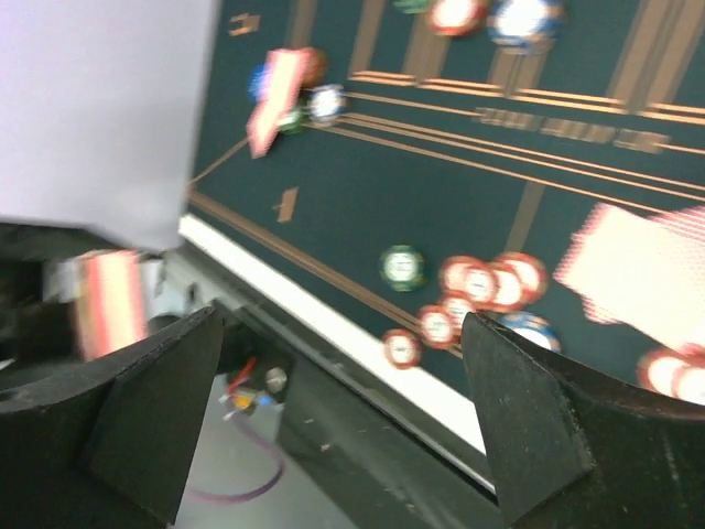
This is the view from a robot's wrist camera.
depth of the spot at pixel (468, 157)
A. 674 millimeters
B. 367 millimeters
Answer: B
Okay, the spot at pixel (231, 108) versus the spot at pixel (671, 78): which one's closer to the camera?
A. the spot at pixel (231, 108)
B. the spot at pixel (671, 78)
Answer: B
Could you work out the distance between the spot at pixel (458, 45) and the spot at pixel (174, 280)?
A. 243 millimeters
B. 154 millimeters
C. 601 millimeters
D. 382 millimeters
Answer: C
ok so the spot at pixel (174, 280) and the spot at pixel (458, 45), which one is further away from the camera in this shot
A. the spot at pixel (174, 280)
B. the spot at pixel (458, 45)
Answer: A
